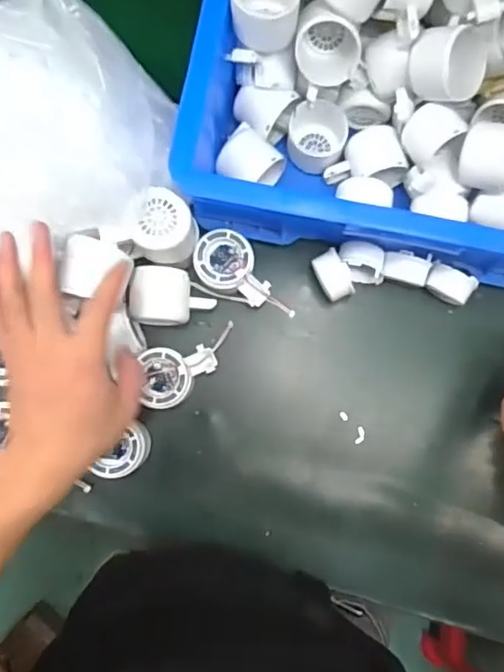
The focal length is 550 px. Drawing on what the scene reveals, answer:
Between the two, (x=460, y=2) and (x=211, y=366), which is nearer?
(x=460, y=2)

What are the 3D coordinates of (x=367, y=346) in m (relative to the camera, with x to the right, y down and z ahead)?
(0.130, 0.013, 0.592)

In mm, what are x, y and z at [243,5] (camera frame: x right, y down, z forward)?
(-3, -280, 498)

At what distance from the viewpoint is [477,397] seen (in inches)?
23.72

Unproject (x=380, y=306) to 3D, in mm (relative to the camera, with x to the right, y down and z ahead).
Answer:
(145, -30, 595)

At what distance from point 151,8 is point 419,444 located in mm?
603

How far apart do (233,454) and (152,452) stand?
0.083 m

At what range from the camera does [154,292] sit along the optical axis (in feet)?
1.827

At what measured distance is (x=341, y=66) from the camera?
0.542 m

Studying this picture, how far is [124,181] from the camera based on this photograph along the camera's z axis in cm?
49.0

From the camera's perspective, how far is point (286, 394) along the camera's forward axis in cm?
58.9

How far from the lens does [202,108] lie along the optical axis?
1.632 ft

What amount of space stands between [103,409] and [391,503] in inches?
13.41

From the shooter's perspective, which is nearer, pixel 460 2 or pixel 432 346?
pixel 460 2

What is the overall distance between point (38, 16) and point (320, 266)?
31.0cm

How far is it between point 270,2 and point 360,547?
0.530 m

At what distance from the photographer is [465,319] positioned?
595 millimetres

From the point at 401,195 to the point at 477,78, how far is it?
0.417ft

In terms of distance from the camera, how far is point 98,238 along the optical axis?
525mm

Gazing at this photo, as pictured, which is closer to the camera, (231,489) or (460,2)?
(460,2)

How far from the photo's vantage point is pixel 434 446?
1.933 feet
